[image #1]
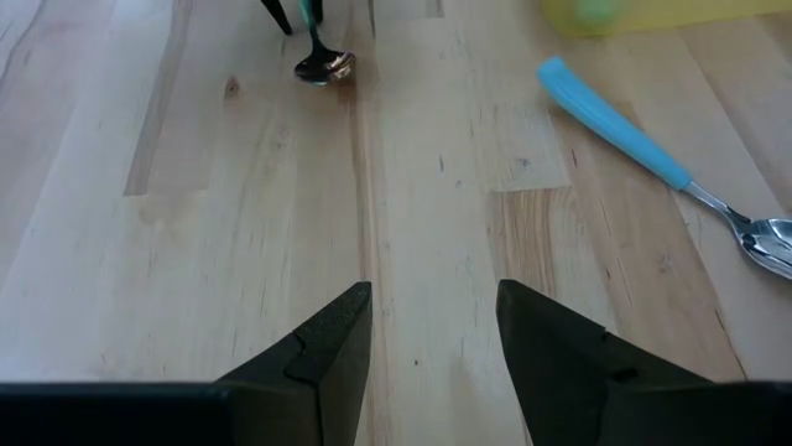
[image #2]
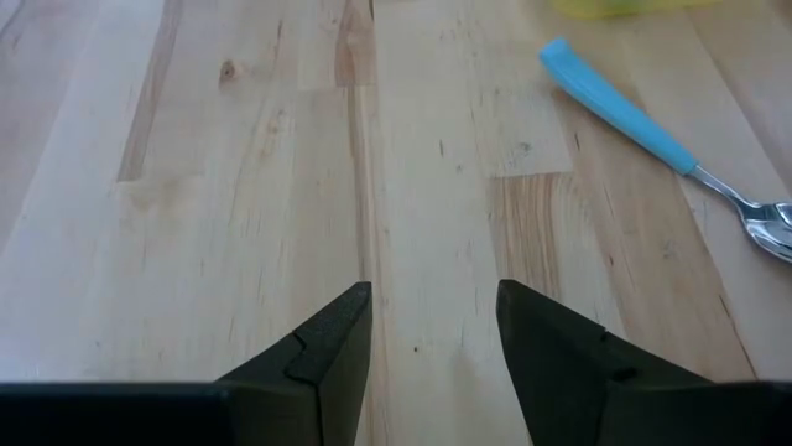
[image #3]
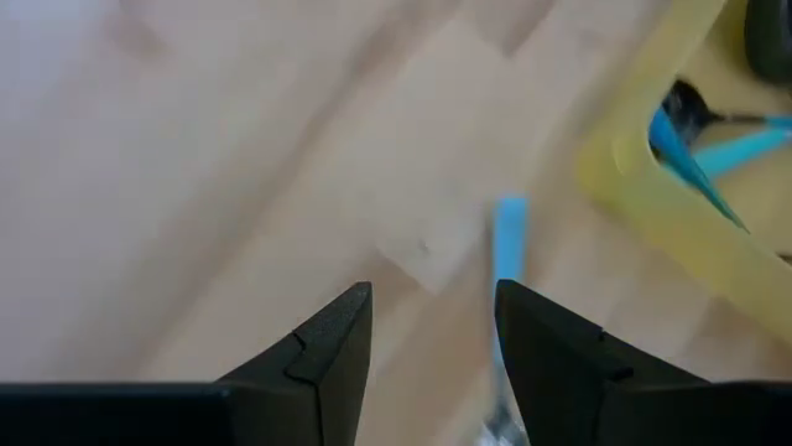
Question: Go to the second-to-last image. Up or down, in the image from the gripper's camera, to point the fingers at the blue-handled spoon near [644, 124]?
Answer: up

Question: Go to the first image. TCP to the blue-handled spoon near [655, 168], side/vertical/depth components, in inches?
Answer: right: 4.2, up: 0.7, forward: 3.3

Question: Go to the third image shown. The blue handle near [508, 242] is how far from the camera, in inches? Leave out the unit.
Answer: 8.1

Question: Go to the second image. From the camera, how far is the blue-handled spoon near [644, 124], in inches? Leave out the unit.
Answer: 7.1

